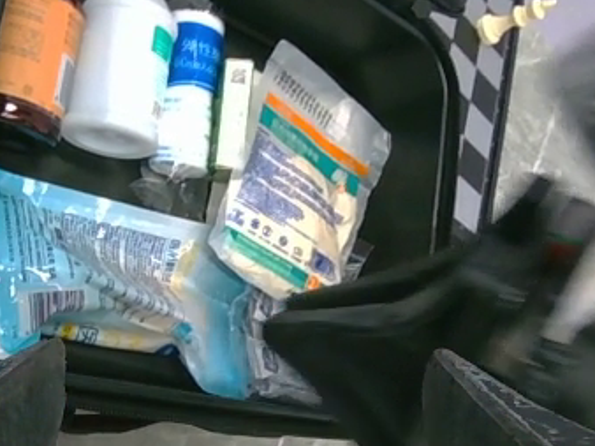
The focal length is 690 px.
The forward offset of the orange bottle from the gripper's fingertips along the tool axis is 17.5 cm.
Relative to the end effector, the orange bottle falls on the left.
